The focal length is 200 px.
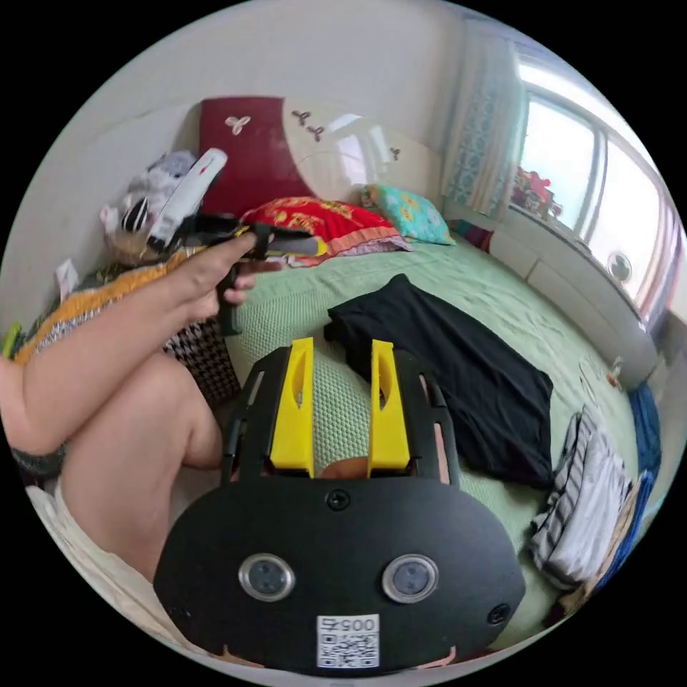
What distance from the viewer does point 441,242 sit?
887 millimetres

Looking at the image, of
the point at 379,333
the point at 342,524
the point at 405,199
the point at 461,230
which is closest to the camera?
the point at 342,524

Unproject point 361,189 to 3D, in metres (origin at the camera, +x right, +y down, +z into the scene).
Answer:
(0.069, -0.726, 0.764)

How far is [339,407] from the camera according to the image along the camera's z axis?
0.816 ft

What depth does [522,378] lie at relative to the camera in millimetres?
308

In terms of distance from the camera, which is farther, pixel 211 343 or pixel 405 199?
pixel 405 199

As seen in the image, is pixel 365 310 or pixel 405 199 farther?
pixel 405 199

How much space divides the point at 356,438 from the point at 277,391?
174mm

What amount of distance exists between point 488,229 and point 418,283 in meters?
1.110

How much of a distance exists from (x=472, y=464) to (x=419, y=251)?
77.1 cm

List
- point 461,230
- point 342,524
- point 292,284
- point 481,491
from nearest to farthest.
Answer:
point 342,524 < point 481,491 < point 292,284 < point 461,230

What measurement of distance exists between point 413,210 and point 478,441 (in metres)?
0.932

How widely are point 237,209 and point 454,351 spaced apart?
0.782 metres

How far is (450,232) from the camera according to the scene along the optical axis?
118.8 centimetres

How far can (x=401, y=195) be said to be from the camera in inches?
29.54

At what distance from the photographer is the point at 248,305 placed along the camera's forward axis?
0.351 metres

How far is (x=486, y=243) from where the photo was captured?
107.3 cm

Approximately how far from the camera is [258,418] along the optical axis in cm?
7.0

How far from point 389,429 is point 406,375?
30 millimetres

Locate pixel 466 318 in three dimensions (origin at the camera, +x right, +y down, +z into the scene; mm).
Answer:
(274, -61, 401)

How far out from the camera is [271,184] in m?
0.552

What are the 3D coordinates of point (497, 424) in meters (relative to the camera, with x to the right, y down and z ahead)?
(0.230, 0.118, 0.237)

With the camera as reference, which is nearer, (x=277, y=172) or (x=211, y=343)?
(x=211, y=343)
